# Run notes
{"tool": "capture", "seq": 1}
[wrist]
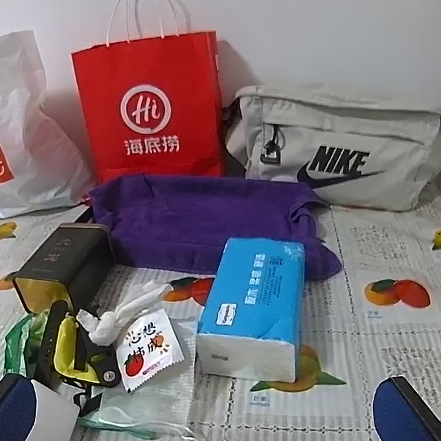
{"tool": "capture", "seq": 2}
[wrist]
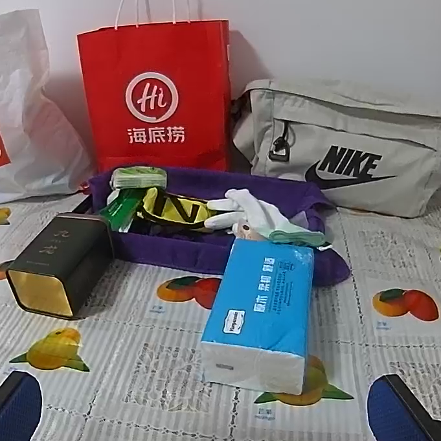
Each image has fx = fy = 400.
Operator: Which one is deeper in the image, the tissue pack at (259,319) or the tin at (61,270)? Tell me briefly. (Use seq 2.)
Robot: I'd go with the tin.
